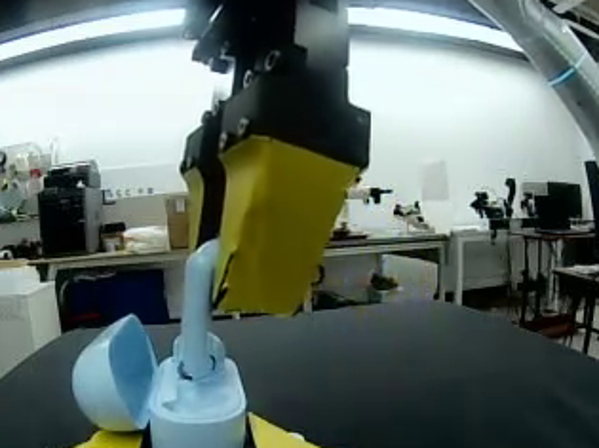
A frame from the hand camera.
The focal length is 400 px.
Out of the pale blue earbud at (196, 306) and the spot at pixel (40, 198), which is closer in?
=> Should be the pale blue earbud at (196, 306).
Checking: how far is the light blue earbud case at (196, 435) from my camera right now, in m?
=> It's roughly 0.075 meters from the lens.
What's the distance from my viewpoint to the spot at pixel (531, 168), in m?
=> Its depth is about 3.393 meters.
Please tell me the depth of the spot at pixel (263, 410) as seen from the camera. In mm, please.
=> The depth is 326 millimeters.
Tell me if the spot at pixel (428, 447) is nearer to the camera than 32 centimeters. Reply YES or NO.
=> YES
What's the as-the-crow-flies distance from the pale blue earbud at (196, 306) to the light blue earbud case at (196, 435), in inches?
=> Looks like 1.2 inches.
